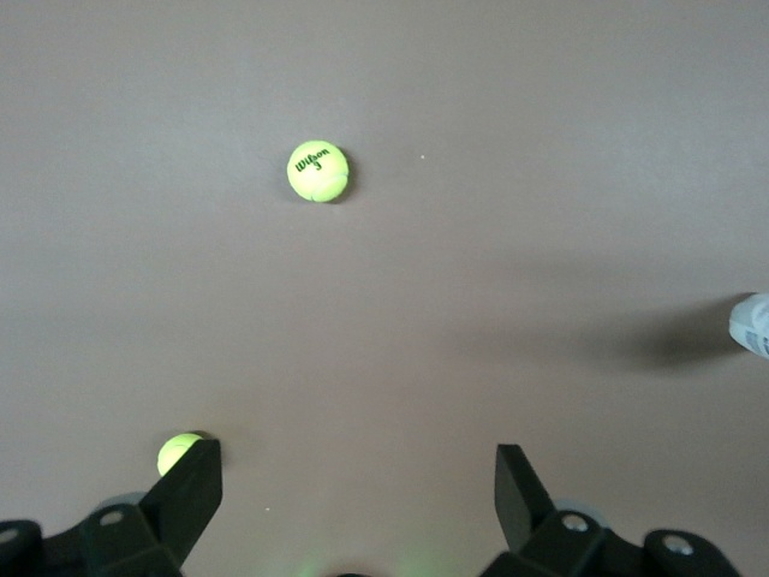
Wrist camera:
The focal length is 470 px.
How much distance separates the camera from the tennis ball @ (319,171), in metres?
0.510 m

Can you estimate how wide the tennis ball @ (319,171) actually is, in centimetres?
6.6 cm

